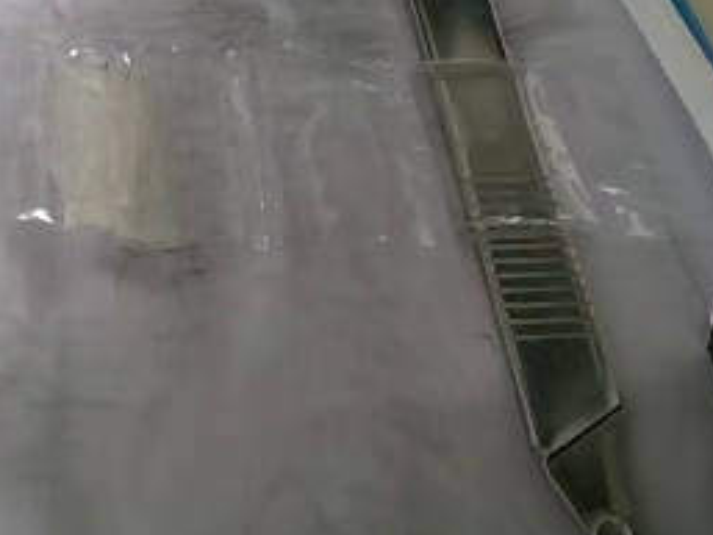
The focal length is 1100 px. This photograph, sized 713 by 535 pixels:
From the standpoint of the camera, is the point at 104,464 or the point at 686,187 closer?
the point at 104,464

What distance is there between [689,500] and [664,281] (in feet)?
0.078

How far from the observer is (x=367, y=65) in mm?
130

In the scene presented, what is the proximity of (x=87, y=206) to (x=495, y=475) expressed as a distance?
49 millimetres

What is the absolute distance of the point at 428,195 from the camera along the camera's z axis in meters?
0.116

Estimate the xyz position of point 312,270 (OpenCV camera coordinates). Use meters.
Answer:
(-0.005, 0.000, 0.109)

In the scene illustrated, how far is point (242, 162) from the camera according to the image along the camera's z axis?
11.8 centimetres

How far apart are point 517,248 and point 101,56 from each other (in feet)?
0.174

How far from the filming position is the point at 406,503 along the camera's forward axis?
93mm

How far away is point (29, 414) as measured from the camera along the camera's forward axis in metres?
0.097

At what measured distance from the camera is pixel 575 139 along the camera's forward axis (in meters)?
0.124

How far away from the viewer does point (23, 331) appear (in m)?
0.103

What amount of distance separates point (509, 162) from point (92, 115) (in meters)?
0.046

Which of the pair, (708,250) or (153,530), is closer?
(153,530)

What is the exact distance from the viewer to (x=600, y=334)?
0.355ft

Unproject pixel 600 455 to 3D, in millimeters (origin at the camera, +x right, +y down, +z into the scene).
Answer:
(21, 17, 100)

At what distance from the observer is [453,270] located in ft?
0.358

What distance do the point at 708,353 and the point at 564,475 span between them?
21mm

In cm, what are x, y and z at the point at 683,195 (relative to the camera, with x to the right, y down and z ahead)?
(3.4, -0.8, 11.9)

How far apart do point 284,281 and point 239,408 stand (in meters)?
0.014
